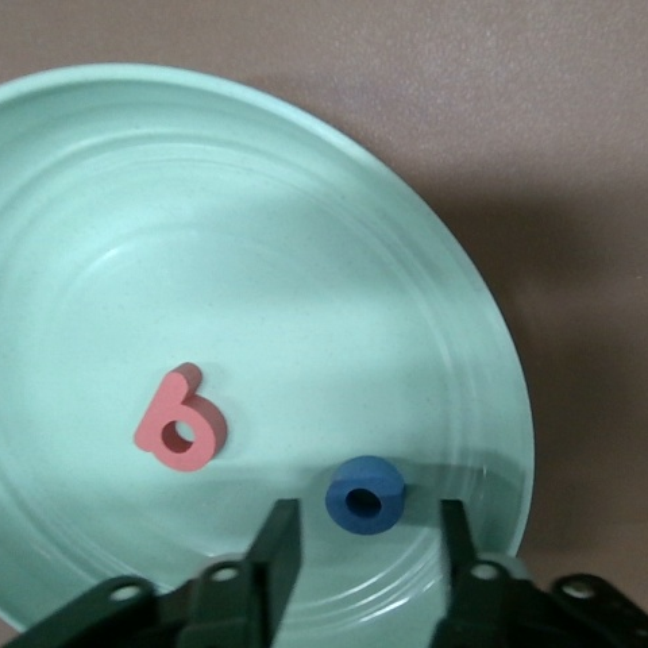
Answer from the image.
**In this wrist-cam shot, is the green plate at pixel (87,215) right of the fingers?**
Nope.

